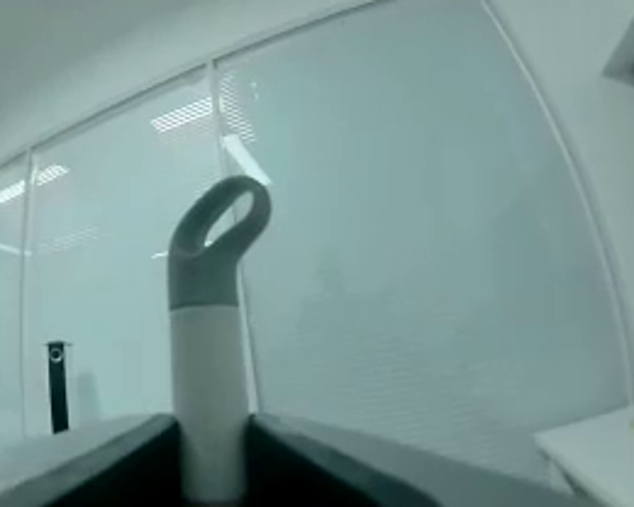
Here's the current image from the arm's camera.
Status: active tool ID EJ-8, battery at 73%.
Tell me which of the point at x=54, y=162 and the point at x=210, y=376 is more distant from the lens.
The point at x=54, y=162.
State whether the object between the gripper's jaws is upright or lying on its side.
Upright.
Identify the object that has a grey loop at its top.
It looks like a white bottle with a grey loop-shaped cap.
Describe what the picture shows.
A gripper holds a white bottle-like object with a grey looped top in front of large frosted or glossy panels in a bright room.
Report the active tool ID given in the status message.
The active tool ID is EJ-8.
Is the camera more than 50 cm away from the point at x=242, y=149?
Yes.
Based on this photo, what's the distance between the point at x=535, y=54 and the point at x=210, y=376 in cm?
149 cm.
